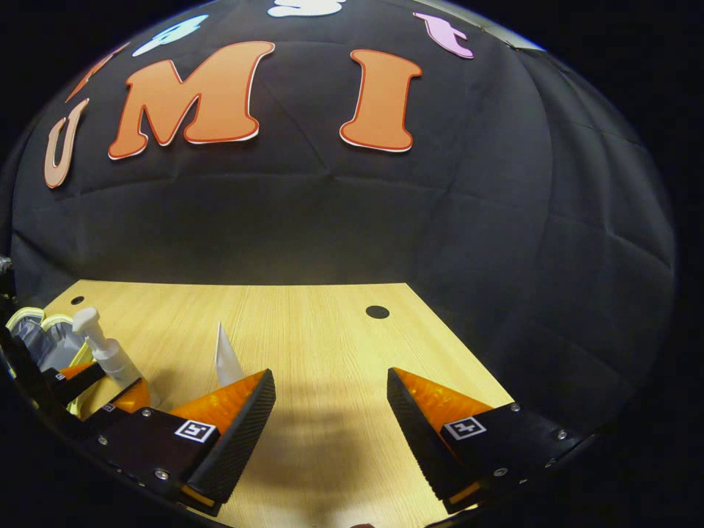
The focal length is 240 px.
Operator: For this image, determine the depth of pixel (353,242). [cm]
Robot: 56.3
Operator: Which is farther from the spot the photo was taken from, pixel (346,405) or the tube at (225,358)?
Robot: pixel (346,405)
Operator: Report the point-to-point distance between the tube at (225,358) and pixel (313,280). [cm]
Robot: 41.8
